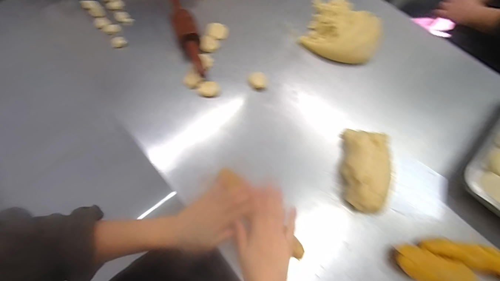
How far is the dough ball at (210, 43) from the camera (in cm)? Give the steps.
Endpoints: (199, 45), (220, 45)
Actual span ~ 5.2 cm
Span in pixels = 220 - 199 = 21 px
Focal length ~ 230 px
Depth = focal length * actual span / span in pixels = 230 * 5.2 / 21 = 57.0 cm
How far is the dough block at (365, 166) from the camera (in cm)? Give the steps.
Endpoints: (367, 131), (363, 212)
Actual span ~ 15.8 cm
Span in pixels = sqrt((367 - 363)**2 + (212 - 131)**2) = 81 px
Depth = focal length * actual span / span in pixels = 230 * 15.8 / 81 = 44.9 cm
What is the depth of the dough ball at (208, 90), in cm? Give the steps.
Endpoints: (196, 89), (220, 89)
Actual span ~ 5.5 cm
Span in pixels = 220 - 196 = 24 px
Depth = focal length * actual span / span in pixels = 230 * 5.5 / 24 = 52.7 cm
